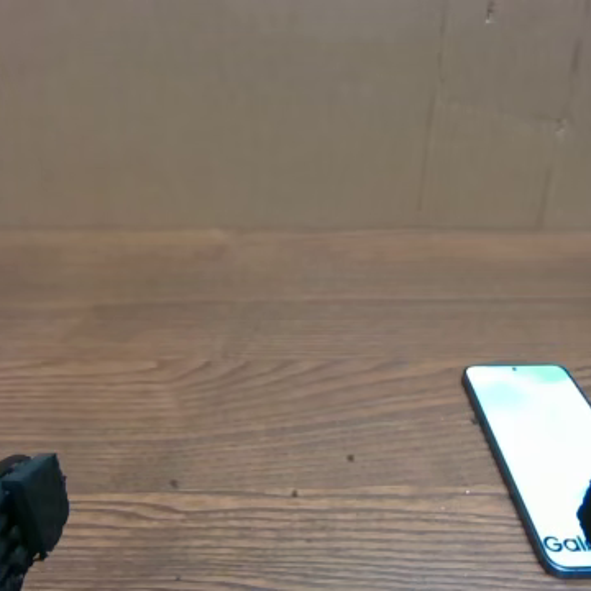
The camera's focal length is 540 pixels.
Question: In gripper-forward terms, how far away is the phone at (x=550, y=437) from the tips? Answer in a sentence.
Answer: Along the tool axis, the phone at (x=550, y=437) sits beyond the tool tip by 18.2 cm.

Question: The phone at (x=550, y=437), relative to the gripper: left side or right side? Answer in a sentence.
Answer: Horizontally, the phone at (x=550, y=437) is offset from the gripper to the right.

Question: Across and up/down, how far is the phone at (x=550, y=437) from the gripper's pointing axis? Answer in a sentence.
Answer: The in-plane displacement from the gripper axis to the phone at (x=550, y=437) amounts to 15.0 cm right and 14.7 cm down.

